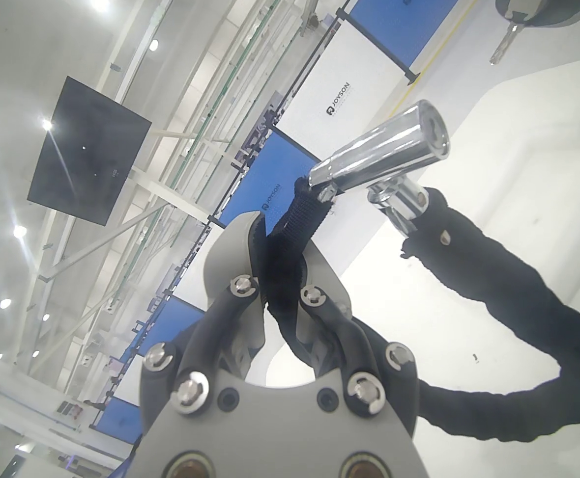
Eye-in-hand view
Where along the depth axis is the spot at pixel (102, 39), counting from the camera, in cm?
288.7
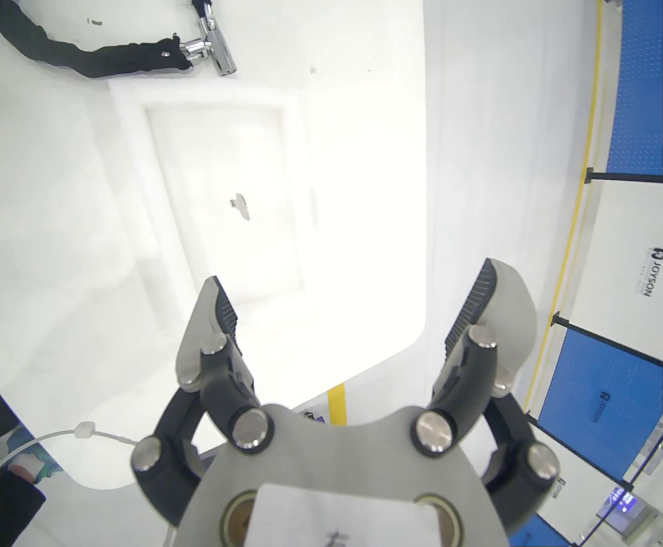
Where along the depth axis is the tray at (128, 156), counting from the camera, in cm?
21.6
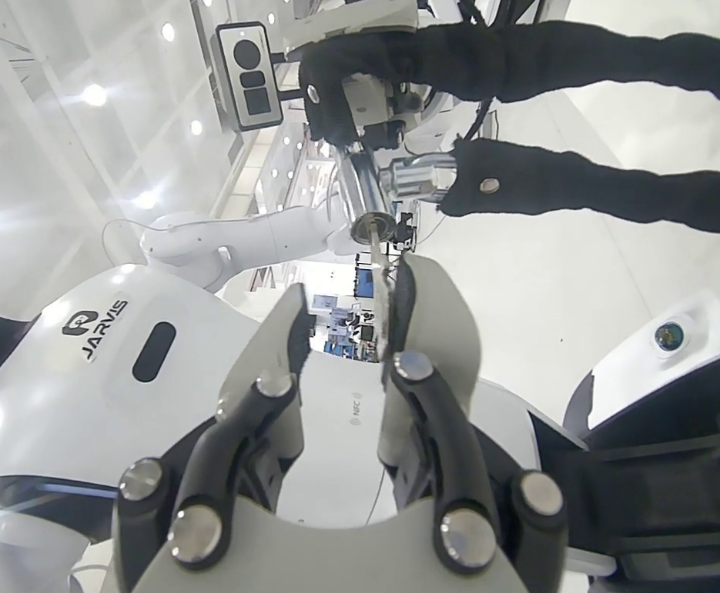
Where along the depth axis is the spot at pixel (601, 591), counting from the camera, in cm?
67.1
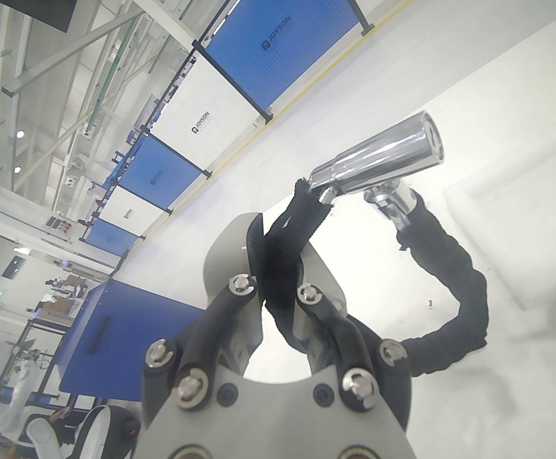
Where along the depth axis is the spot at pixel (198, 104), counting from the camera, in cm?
305.1
